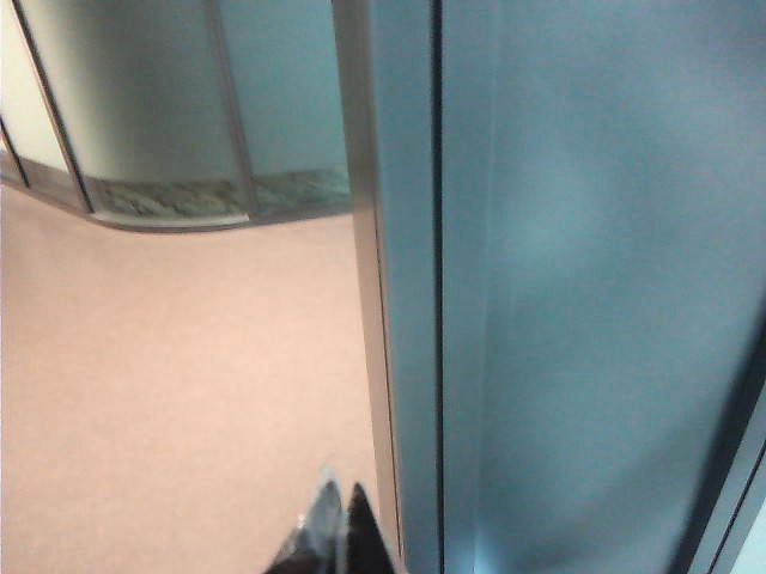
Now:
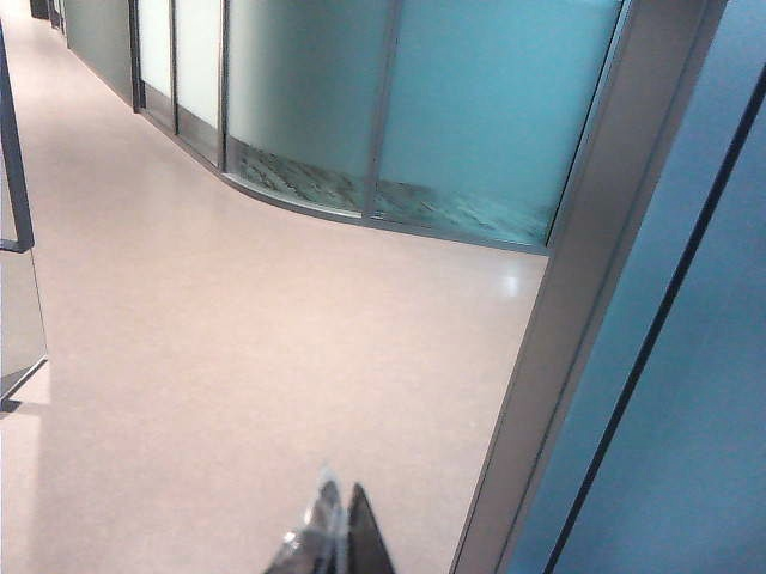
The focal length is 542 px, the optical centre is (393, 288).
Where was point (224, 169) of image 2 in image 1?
[90, 209]
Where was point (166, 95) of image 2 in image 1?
[2, 148]
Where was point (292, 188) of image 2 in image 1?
[169, 207]
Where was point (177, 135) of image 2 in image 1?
[29, 187]
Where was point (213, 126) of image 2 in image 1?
[63, 168]
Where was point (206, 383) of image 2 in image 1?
[144, 444]
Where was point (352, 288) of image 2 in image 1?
[261, 296]
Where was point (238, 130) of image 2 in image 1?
[92, 168]
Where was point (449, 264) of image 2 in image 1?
[349, 240]
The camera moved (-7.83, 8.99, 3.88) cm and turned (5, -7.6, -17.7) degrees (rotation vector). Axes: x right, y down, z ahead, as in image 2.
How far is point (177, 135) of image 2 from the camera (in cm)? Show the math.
In image 1: (29, 187)
Lens distortion: small
Corrected for the turn = (29, 187) rotated by (-5, 7.6, 17.7) degrees = (166, 154)
Shift in y = 154 − 135 = 19 px
Pixels from centre = 154 − 288 = -134 px
Depth = (focal length × move down − pixels from centre × move ahead) / shift = (542 × 8.99 − (-134) × 3.88) / 19 = (4872.58 − (-519.92)) / 19 = 5392.5 / 19 = 283.8 cm
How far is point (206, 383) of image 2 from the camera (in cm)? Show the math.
In image 1: (144, 444)
Lens distortion: small
Corrected for the turn = (144, 444) rotated by (-5, 7.6, 17.7) degrees = (180, 415)
Shift in y = 415 − 383 = 32 px
Pixels from centre = 415 − 288 = 127 px
Depth = (focal length × move down − pixels from centre × move ahead) / shift = (542 × 8.99 − 127 × 3.88) / 32 = (4872.58 − 492.76) / 32 = 4379.82 / 32 = 136.9 cm
